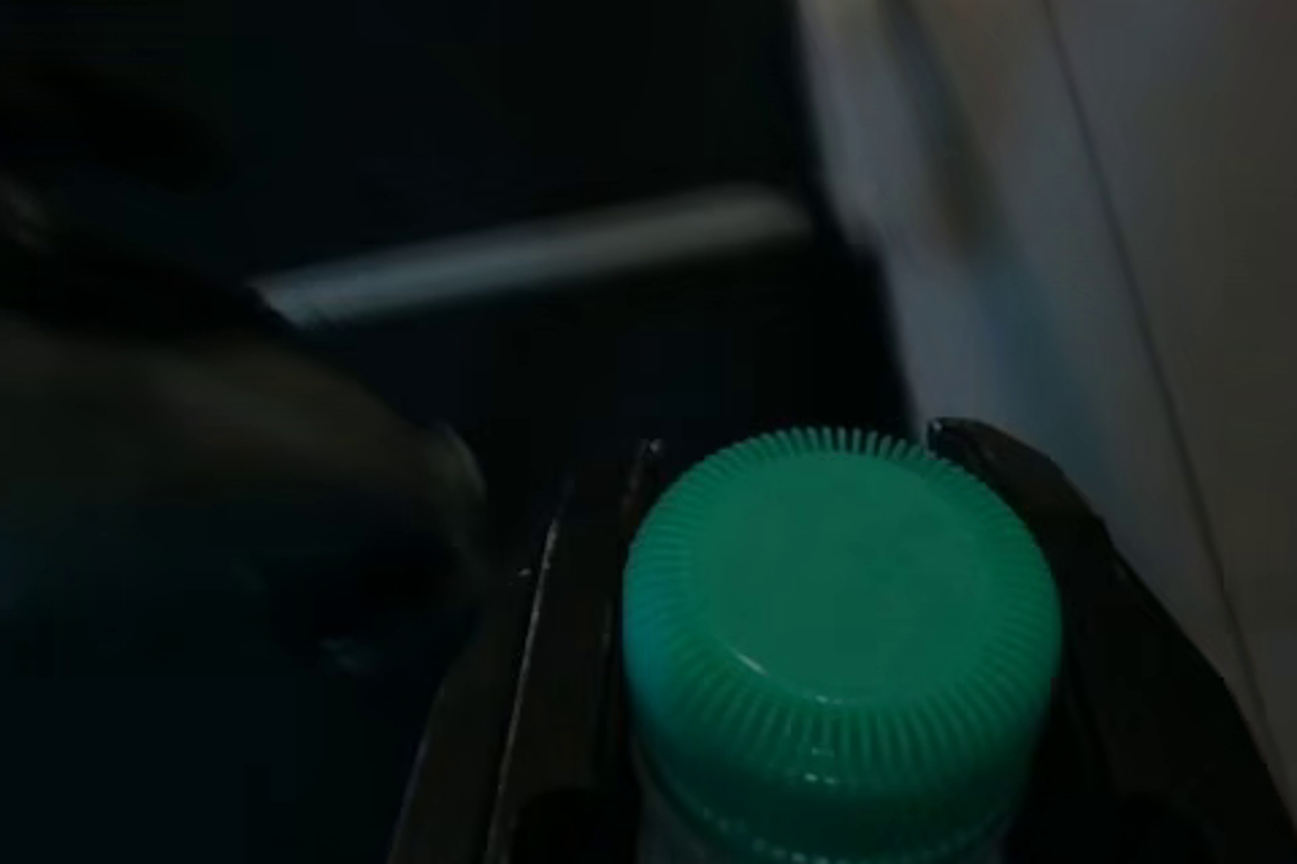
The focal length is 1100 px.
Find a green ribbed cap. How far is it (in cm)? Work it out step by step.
Pixel: (846, 610)
Edges: (626, 656), (1057, 656)
Size in the image = 1057 - 626 = 431 px
True size ≈ 2.7 cm
Depth = focal length · true size / size in the image = 1100 · 2.7 / 431 = 6.9 cm
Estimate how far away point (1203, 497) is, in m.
0.812
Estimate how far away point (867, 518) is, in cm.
7.5
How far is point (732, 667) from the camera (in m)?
0.066
